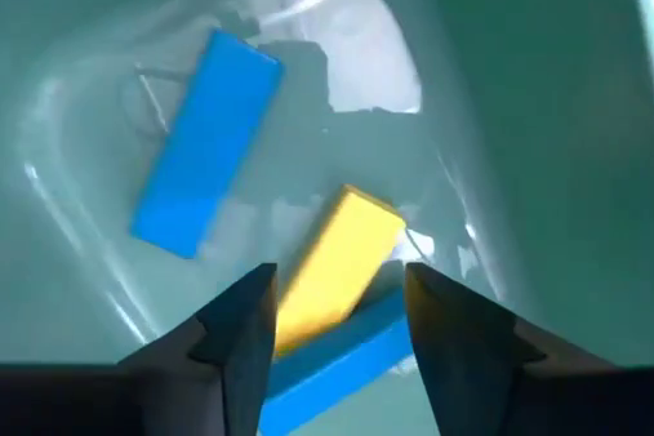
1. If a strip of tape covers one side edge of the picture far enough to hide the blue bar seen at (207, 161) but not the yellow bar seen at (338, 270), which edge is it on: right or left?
Left
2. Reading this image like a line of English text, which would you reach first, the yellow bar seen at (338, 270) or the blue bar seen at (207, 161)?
The blue bar
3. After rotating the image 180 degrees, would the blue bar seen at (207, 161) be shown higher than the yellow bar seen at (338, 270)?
No
